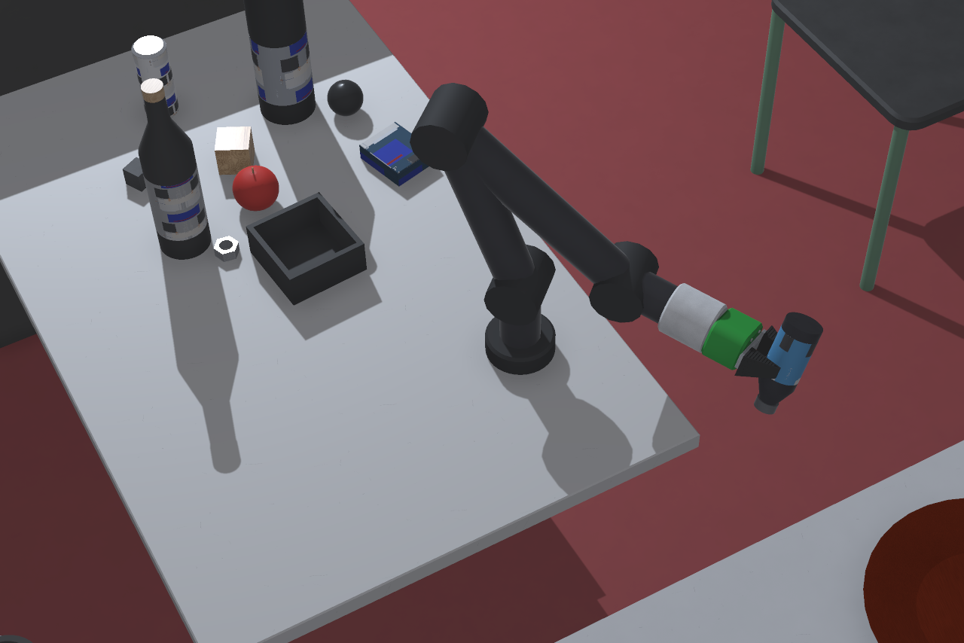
<question>Compute the depth of the cube seen at (134, 175) in camera coordinates. In centimetres, please. A rough figure will do.</question>
<answer>258</answer>
<question>I'd like the distance from the camera to the can seen at (155, 67). In centimetres, please. A rough figure will do.</question>
<answer>262</answer>
<question>How far is it from the ball seen at (345, 98) over to the nut seen at (226, 245)? In centimetres, please. A rough figure will do.</question>
<answer>32</answer>
<question>If you measured from the camera, would the spot at pixel (345, 312) or the spot at pixel (47, 399) be closer?</question>
<answer>spot at pixel (345, 312)</answer>
<question>dist the spot at pixel (154, 58) to the spot at pixel (345, 312)? In centimetres, please. A rough figure will do.</question>
<answer>52</answer>
